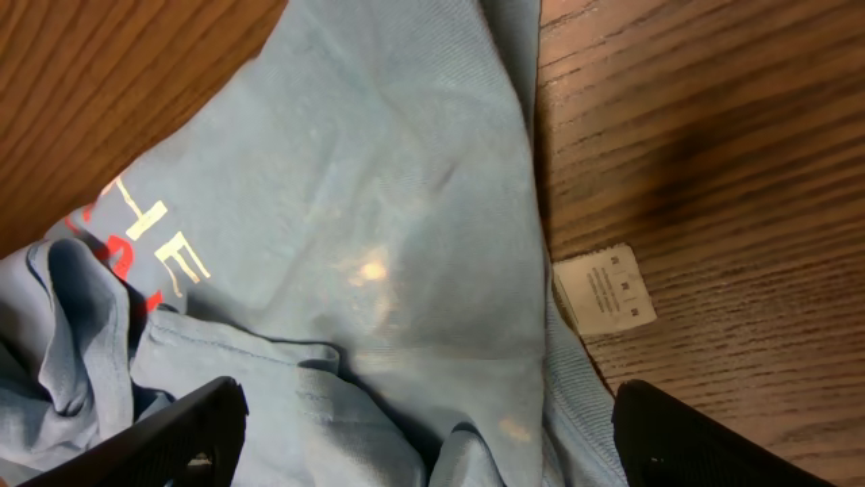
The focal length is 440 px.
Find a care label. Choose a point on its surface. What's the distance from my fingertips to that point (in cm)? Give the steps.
Where the fingertips would meet: pixel (427, 402), depth ≈ 9.5 cm
Care label: pixel (604, 292), depth ≈ 13.6 cm
Ahead = object depth - fingertip depth = 13.6 - 9.5 = 4.1 cm
Right of the fingertips ≈ 5.5 cm
Down from the fingertips ≈ -1.9 cm
Total distance = √(ahead² + right² + down²) = √(4.1² + 5.5² + (-1.9)²) = 7.1 cm
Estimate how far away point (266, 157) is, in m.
0.158
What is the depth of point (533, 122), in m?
0.126
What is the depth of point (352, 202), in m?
0.149
